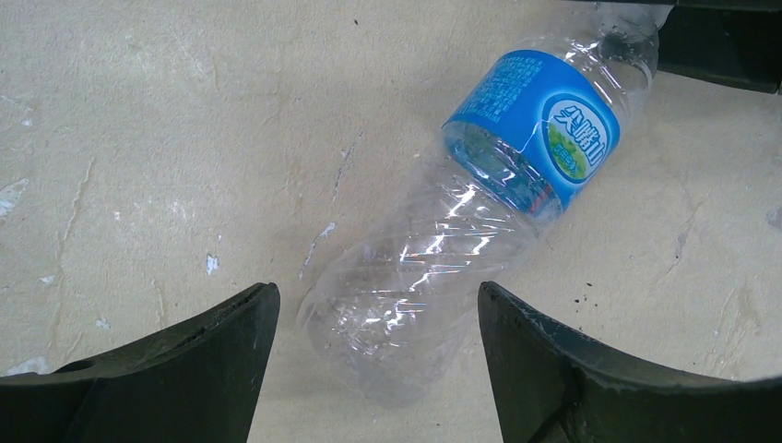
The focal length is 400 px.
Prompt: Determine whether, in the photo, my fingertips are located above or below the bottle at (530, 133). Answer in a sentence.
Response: The fingertips appear below the bottle at (530, 133) in the photo.

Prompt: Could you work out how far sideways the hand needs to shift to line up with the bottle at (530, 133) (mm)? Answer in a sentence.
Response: Lining my fingers up with the bottle at (530, 133) takes a sideways move of 57 mm right.

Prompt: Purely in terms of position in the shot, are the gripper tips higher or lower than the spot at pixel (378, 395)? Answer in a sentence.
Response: In the shot, the gripper tips appear higher than the spot at pixel (378, 395).

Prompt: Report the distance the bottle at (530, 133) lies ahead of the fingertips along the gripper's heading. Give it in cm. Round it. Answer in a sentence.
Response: The forward distance from the fingertips along the gripper's axis to the bottle at (530, 133) is 4 cm.

